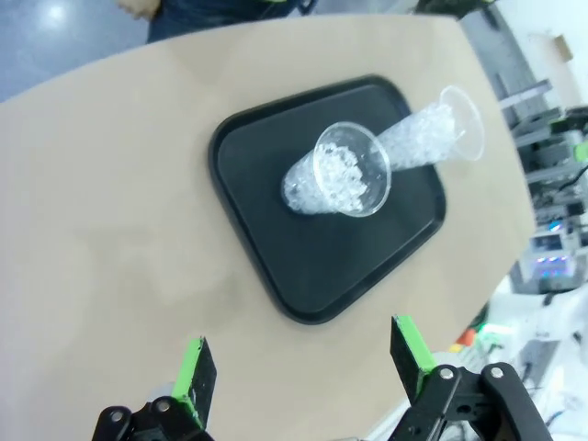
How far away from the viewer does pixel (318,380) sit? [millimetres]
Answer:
Roughly 413 millimetres
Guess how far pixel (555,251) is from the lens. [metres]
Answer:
Roughly 2.050 metres
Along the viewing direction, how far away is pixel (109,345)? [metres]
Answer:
Roughly 0.296 metres
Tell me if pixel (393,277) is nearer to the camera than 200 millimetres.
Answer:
No
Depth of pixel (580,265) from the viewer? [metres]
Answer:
Roughly 2.143 metres
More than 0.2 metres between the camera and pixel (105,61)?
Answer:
Yes
